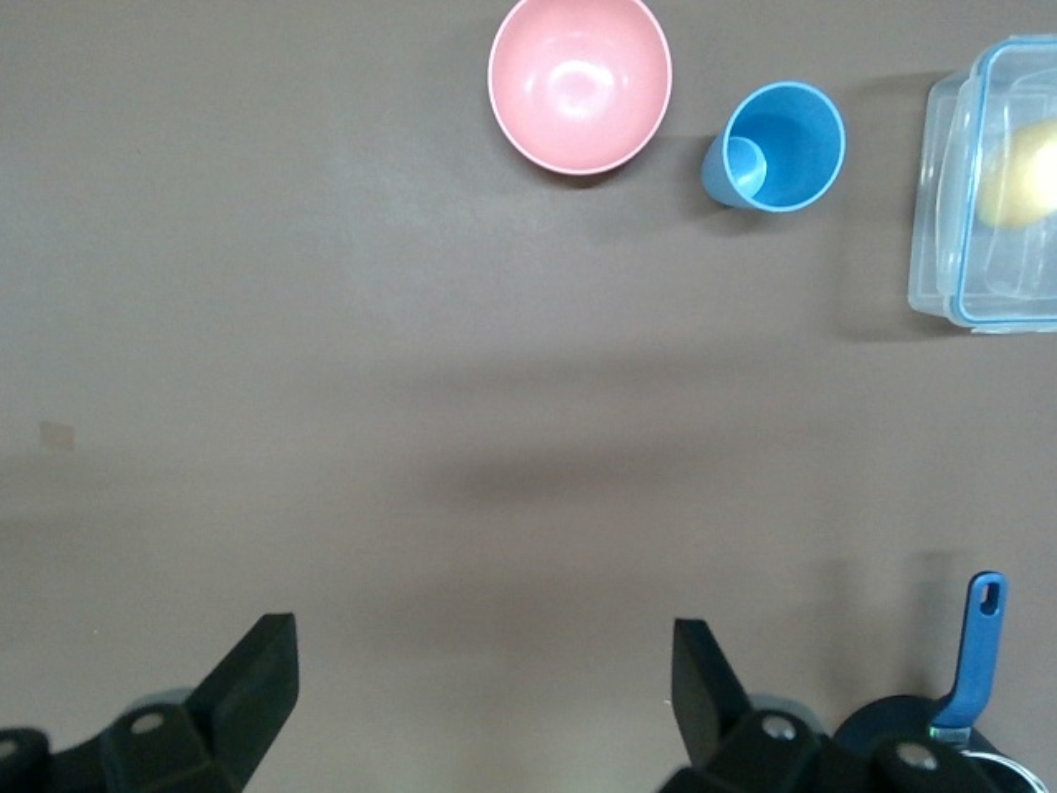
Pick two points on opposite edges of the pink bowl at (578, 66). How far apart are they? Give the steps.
Real size ≈ 13.7 cm
Edges: (489, 87), (671, 87)
Apparent size = 671 − 489 = 182 px
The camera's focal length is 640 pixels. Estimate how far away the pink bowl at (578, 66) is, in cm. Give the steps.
Depth = focal length × real size / apparent size = 640 × 13.7 / 182 = 48.2 cm
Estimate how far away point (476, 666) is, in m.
0.617
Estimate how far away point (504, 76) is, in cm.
48.7
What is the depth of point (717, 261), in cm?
54.7
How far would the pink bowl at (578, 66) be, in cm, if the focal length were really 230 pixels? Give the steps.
Depth = focal length × real size / apparent size = 230 × 13.7 / 182 = 17.3 cm
